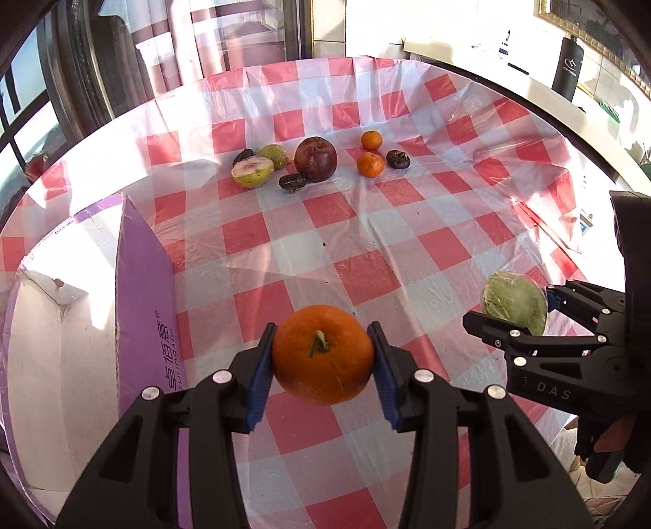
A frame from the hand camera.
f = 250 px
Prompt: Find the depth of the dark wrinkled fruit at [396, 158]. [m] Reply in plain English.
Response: The depth of the dark wrinkled fruit at [396, 158] is 0.368 metres.

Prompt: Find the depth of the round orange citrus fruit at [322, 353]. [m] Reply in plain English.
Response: The depth of the round orange citrus fruit at [322, 353] is 0.088 metres.

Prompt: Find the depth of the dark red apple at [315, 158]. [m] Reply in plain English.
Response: The depth of the dark red apple at [315, 158] is 0.323 metres.

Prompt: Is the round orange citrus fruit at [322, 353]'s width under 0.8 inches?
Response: no

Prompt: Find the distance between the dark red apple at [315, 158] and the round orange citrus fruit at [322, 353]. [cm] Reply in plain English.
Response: The distance from the dark red apple at [315, 158] to the round orange citrus fruit at [322, 353] is 29.7 centimetres.

